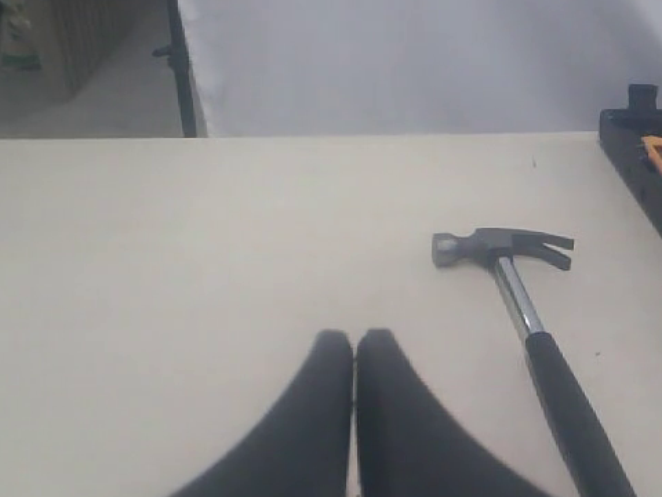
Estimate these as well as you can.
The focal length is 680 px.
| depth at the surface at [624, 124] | 611 millimeters. |
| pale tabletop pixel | [168, 268] |
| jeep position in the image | No jeep in this image. |
